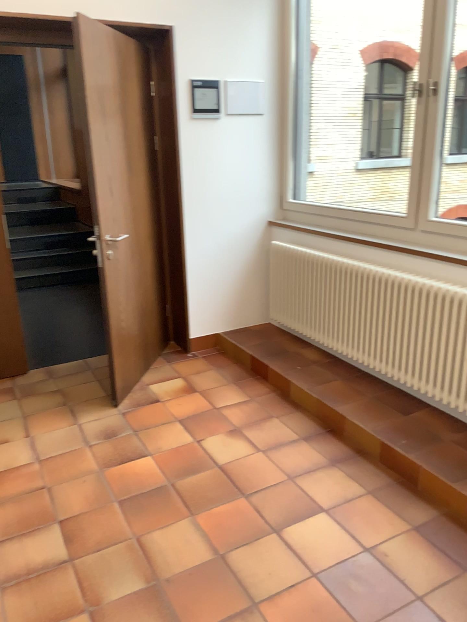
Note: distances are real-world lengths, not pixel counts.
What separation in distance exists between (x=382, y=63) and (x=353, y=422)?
3.07m

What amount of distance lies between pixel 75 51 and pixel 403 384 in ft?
8.43

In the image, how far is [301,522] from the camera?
211 cm

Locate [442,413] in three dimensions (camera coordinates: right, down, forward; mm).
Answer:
(1086, 563, 2660)

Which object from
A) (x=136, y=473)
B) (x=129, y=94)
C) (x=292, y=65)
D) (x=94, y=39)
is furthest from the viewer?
(x=292, y=65)

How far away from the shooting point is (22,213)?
3496 mm

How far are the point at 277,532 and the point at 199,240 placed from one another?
2.17 metres

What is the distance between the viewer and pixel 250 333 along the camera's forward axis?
3.93m

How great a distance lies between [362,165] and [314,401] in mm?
2325

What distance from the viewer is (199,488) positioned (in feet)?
7.66

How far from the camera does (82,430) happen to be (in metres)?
2.83

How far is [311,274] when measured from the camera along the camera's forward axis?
3.38 meters

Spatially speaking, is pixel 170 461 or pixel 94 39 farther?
pixel 94 39

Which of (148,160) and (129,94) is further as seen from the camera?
(148,160)

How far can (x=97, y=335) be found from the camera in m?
4.06

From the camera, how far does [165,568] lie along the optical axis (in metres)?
1.89

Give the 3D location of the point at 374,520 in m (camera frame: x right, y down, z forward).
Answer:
(0.58, 0.89, 2.12)

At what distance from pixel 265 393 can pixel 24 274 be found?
6.24ft

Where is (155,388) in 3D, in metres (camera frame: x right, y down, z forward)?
(-0.49, 0.54, 3.31)

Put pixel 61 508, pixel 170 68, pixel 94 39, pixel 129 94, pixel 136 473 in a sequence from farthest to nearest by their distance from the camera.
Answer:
pixel 170 68 → pixel 129 94 → pixel 94 39 → pixel 136 473 → pixel 61 508

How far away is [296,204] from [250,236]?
0.42 metres

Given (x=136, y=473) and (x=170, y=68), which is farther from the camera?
(x=170, y=68)

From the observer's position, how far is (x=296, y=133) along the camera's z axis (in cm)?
383
